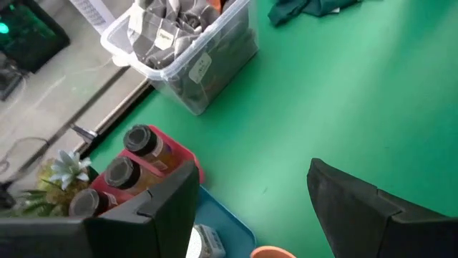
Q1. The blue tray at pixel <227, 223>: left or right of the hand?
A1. left

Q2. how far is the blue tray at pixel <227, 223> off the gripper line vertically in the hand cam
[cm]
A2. down 20.1

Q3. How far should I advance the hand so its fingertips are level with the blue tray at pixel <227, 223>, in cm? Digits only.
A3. 19.0

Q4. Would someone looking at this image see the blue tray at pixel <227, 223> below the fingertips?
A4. yes

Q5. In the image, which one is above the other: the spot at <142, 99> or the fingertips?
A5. the spot at <142, 99>

